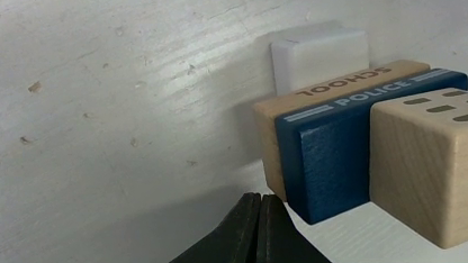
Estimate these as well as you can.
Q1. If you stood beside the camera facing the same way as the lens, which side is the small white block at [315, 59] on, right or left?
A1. right

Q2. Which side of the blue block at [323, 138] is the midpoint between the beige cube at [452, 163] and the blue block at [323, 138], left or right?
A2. right

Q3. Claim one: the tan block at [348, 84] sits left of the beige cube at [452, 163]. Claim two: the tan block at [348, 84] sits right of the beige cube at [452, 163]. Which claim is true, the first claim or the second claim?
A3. the first claim

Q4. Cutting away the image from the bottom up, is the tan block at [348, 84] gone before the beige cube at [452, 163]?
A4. no

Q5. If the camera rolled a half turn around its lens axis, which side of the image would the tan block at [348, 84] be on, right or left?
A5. left

